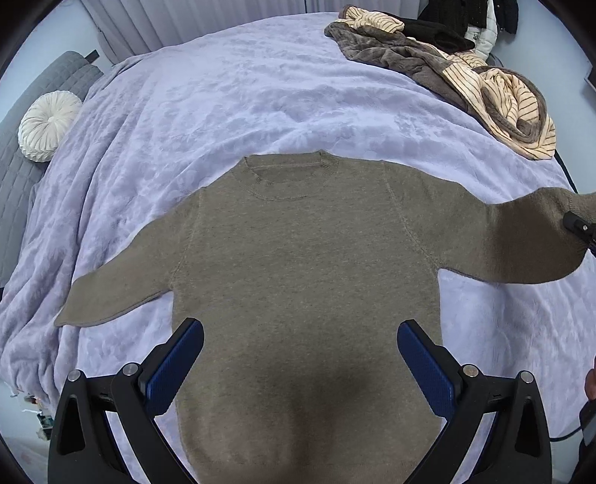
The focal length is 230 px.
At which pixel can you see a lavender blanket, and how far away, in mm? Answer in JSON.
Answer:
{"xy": [221, 90], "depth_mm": 511}

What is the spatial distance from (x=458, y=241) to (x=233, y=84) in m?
0.638

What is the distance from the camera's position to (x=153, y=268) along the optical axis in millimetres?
342

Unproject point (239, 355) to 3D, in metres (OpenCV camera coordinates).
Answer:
(-0.081, 0.154, 0.284)

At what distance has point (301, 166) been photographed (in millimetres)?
372

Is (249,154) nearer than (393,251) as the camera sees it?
No

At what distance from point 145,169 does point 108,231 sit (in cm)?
16.8

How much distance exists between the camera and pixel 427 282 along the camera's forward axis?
285mm

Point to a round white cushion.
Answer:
(48, 124)

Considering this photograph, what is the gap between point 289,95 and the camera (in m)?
0.437

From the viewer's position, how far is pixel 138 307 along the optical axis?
12.94 inches

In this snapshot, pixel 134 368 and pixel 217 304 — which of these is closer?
pixel 134 368

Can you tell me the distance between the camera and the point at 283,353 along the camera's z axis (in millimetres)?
280

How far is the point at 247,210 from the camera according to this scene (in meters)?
0.356

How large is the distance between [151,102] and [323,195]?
69.9cm

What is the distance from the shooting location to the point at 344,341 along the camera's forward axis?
0.276 meters

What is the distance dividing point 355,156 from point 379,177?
0.061 meters

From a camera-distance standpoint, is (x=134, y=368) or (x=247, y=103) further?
(x=247, y=103)

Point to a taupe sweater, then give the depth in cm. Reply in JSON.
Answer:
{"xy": [308, 267], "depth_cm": 31.9}

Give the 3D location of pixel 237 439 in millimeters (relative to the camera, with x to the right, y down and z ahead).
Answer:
(-86, 278, 231)
